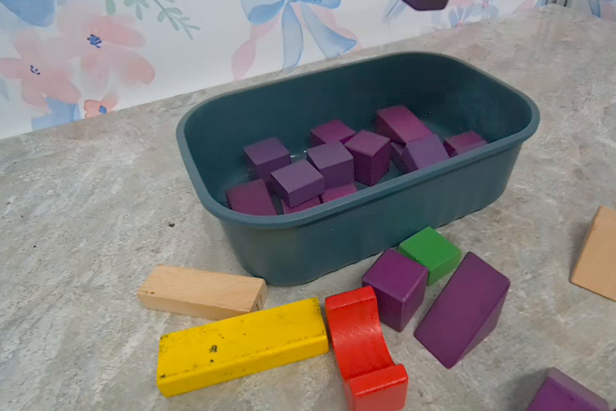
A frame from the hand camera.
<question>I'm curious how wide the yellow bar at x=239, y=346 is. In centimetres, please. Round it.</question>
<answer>I'd put it at 3 centimetres.</answer>
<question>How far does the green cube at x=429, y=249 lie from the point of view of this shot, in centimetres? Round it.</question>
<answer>26 centimetres, roughly.</answer>
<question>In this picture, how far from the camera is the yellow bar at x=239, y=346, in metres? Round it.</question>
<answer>Estimated at 0.21 metres.</answer>
